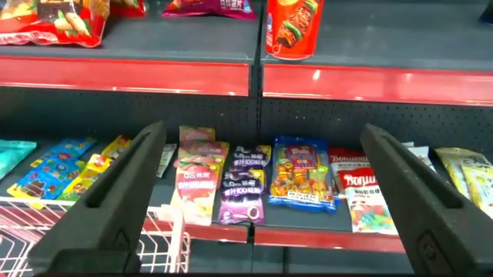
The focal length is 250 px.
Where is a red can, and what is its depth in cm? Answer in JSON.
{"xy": [293, 15], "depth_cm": 27.3}
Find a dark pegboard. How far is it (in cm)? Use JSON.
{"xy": [434, 125], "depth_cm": 72.1}
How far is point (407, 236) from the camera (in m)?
0.093
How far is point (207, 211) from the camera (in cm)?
59.7
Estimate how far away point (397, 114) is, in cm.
69.9
